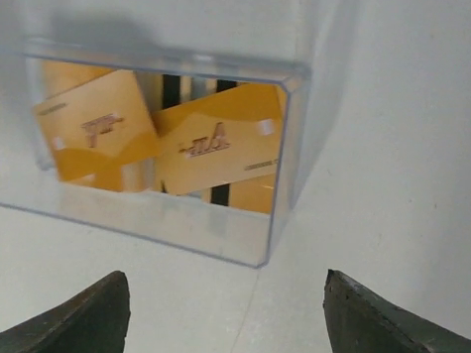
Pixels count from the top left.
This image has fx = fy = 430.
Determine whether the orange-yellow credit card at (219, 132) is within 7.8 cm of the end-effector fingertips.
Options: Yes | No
No
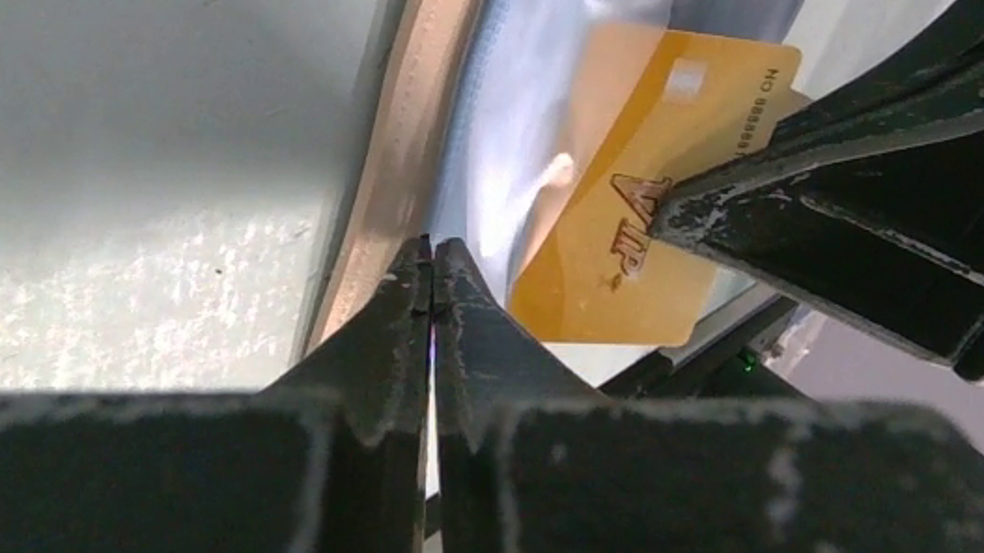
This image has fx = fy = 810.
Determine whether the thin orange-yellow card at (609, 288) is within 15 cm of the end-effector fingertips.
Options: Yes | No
Yes
